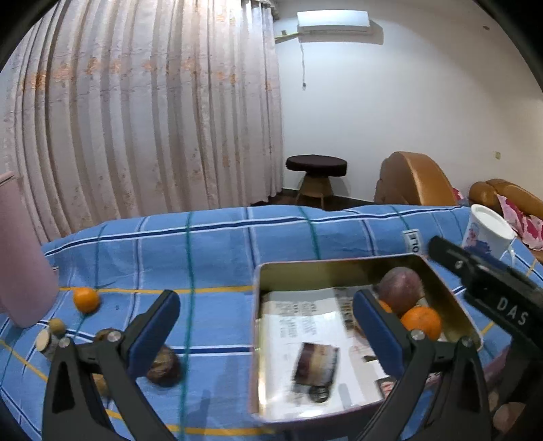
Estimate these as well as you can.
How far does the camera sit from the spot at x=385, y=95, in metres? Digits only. 1.611
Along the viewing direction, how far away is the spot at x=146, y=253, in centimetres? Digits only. 24.0
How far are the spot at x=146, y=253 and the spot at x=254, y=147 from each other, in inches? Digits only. 71.2
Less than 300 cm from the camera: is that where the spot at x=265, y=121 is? yep
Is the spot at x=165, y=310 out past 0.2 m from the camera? nope
